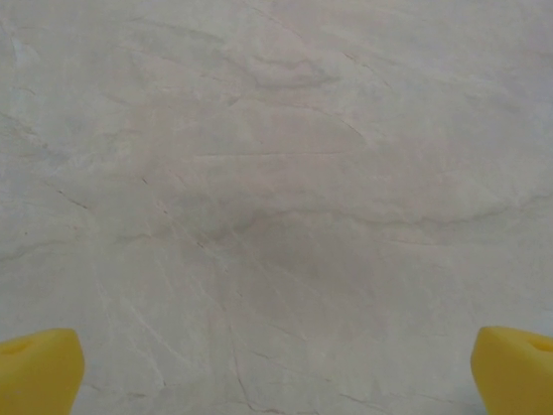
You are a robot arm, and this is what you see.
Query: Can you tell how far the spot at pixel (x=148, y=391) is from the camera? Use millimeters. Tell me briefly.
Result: Looks like 207 mm.
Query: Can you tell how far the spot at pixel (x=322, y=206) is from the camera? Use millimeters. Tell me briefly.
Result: Looks like 259 mm.
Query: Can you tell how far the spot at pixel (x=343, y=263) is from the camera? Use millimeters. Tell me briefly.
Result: Looks like 243 mm.
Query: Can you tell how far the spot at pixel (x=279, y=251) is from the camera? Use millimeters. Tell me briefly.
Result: Looks like 244 mm.
